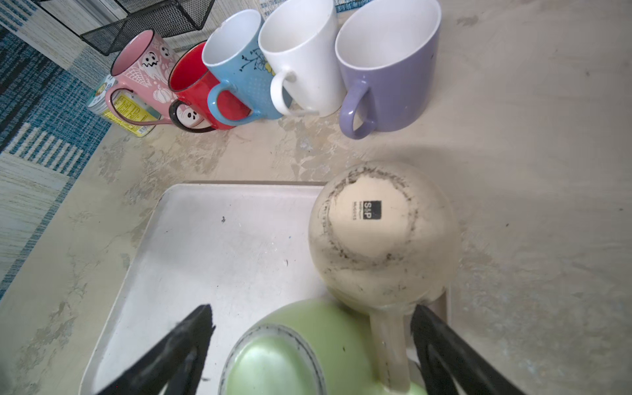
[request] Does the camera see the surface at (433, 21) from a shorter distance than the surface at (512, 349)?
[reply] no
